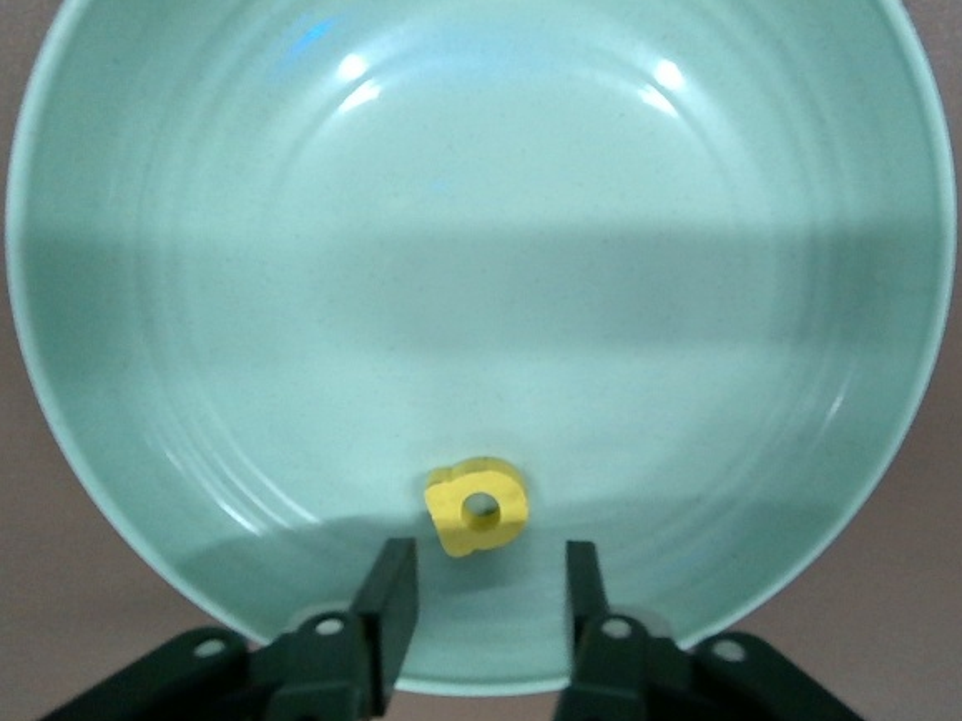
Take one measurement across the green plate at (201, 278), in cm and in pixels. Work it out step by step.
Real span ≈ 19.7 cm
Edge pixels: (15, 320), (944, 320)
Span in the image = 944 − 15 = 929 px
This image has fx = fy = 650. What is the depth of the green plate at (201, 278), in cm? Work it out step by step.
Distance from the camera = focal length × real span / span in the image = 650 × 19.7 / 929 = 13.8 cm
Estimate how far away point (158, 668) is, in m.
0.105
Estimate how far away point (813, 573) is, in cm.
19.9
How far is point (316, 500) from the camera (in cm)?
16.6
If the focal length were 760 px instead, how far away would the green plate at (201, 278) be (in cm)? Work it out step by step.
Distance from the camera = focal length × real span / span in the image = 760 × 19.7 / 929 = 16.1 cm
